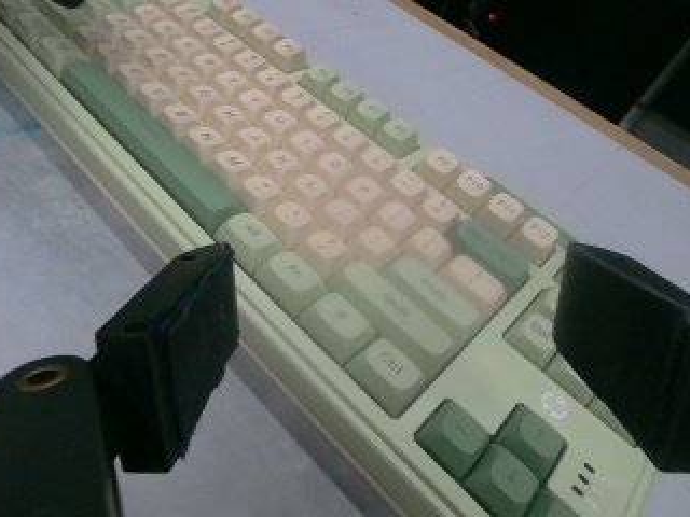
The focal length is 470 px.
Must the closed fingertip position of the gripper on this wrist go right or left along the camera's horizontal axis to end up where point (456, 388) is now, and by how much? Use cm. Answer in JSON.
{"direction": "right", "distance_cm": 2.6}

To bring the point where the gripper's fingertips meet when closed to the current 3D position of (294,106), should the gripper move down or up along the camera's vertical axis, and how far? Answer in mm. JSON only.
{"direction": "up", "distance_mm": 82}

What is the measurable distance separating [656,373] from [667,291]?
1.3 centimetres

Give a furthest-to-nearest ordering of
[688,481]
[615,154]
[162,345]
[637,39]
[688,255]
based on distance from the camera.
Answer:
[637,39] → [615,154] → [688,255] → [688,481] → [162,345]

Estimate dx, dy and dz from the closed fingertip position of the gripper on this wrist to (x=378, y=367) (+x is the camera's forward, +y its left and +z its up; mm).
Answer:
(38, 1, -28)

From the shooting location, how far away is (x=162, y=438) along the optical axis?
0.069 m

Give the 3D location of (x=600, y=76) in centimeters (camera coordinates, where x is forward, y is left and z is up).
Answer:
(149.9, -83.7, 59.7)

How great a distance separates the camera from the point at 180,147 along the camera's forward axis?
0.652 feet

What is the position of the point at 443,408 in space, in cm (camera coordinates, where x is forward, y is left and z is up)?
(15.0, -3.2, -4.8)

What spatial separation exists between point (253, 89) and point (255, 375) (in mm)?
150

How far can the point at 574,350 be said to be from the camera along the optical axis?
0.093 meters

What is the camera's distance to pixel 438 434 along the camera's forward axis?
0.463 feet

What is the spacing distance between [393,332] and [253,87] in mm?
154

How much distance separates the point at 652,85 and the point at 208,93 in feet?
5.172

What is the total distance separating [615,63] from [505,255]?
161.2cm

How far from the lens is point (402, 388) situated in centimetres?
14.7

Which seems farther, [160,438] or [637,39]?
[637,39]

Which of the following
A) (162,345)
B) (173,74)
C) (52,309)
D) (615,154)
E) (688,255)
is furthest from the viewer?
(615,154)

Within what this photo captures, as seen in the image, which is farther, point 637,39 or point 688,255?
point 637,39

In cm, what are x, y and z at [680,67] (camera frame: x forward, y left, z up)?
(131.4, -97.0, 55.2)

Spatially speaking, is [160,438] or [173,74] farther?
[173,74]

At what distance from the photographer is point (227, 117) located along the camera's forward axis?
0.715 ft

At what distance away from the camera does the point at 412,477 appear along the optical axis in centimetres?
13.7

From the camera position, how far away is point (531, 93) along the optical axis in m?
0.419

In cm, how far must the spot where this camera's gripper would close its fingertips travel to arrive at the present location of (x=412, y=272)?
7.0

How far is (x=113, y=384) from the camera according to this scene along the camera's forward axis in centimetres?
6.8
